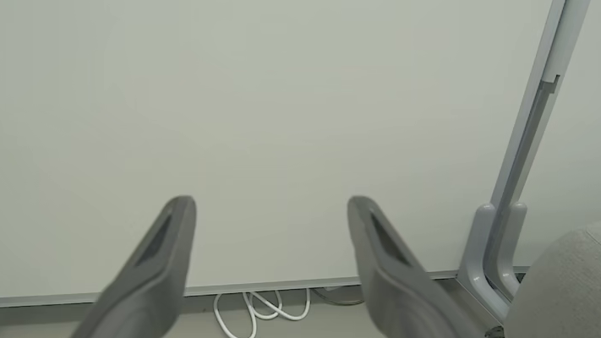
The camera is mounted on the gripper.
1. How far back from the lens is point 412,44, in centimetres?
67.2 centimetres
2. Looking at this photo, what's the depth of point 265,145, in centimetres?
68.2 centimetres
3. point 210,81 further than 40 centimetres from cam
yep
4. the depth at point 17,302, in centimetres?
69.1 centimetres
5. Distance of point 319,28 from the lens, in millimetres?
628 millimetres
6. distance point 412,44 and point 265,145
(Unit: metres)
0.286 metres
